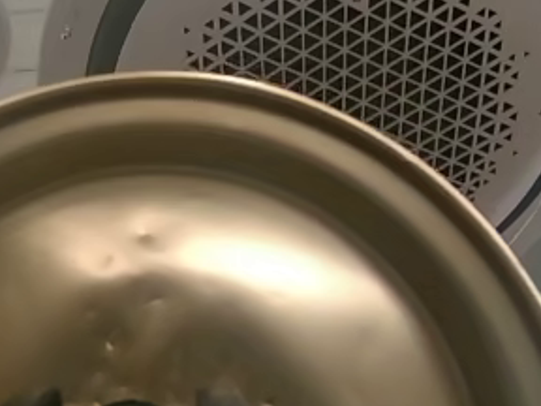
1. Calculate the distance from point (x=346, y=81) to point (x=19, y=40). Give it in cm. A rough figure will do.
About 59cm
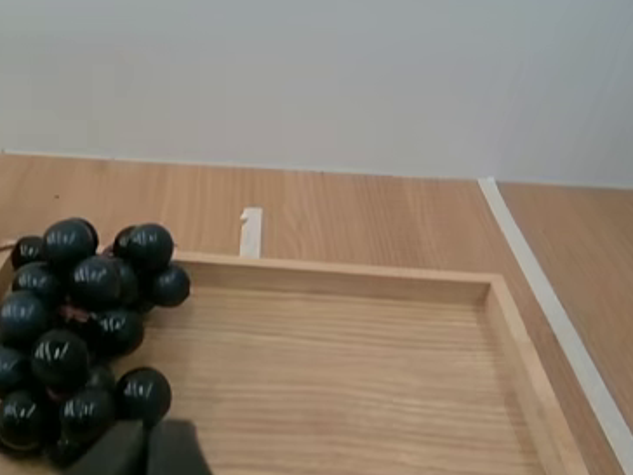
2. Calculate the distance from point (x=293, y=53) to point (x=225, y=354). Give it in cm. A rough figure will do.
About 23cm
